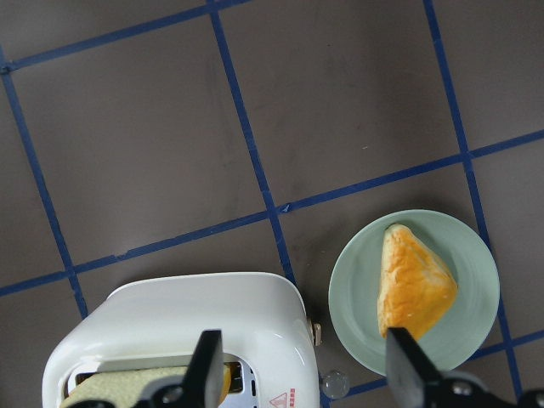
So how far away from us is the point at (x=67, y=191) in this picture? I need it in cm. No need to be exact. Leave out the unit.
45
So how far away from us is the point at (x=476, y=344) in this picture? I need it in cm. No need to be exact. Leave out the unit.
46
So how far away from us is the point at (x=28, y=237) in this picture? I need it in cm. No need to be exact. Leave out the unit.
45
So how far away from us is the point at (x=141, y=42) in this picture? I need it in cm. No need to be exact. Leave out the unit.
44
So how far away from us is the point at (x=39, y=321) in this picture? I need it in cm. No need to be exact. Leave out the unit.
46
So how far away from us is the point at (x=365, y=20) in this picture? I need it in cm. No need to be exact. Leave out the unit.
44
